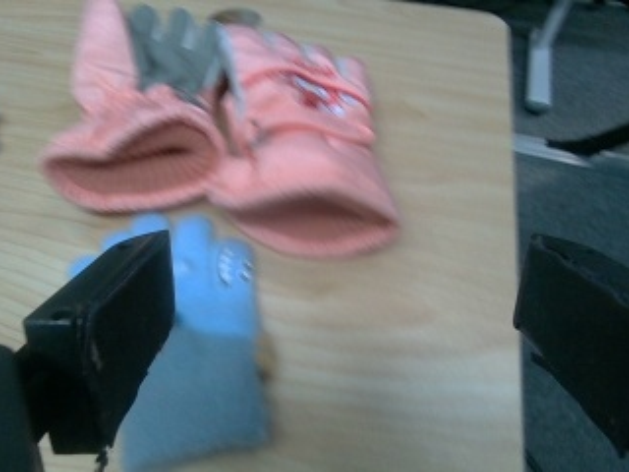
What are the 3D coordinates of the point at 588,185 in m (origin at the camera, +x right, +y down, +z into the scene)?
(0.732, -0.134, 1.157)

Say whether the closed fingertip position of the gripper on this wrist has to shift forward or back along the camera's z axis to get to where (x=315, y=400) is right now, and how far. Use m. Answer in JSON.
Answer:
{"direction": "forward", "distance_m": 0.072}

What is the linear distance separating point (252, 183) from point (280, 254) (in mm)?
46

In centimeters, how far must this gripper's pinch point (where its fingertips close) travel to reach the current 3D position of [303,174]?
9.3

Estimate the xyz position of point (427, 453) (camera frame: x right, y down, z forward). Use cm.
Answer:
(4.6, 8.8, 17.4)

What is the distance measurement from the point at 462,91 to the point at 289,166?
0.201 metres

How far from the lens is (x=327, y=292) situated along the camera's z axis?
0.718 feet

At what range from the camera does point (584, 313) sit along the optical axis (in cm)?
7.4

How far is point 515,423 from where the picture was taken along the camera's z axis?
18.2 cm

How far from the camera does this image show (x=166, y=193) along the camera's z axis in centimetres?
23.8

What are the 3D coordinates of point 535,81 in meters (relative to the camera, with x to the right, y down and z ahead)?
(0.720, -0.504, 1.406)

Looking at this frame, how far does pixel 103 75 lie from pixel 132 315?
0.784 ft

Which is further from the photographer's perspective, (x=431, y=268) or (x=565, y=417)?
(x=565, y=417)

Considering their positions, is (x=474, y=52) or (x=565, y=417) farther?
(x=565, y=417)

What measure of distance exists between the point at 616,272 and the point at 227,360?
14.5cm

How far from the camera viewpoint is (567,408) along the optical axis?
2.633 feet

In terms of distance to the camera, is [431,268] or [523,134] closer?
[431,268]

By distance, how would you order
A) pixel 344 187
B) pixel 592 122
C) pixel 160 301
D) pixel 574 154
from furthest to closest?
pixel 592 122 > pixel 574 154 > pixel 344 187 > pixel 160 301

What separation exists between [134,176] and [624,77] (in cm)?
180.4

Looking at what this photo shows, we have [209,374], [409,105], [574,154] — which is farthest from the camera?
[574,154]

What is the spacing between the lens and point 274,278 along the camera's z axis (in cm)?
22.3

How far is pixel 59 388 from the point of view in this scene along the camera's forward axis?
6.3cm

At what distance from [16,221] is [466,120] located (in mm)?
301

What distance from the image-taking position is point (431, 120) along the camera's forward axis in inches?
12.22

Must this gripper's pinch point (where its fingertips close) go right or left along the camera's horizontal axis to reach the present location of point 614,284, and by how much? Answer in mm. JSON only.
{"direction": "right", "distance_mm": 44}

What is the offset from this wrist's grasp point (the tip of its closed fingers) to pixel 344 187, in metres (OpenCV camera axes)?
(0.008, -0.029, 0.084)

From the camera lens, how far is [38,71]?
0.339 m
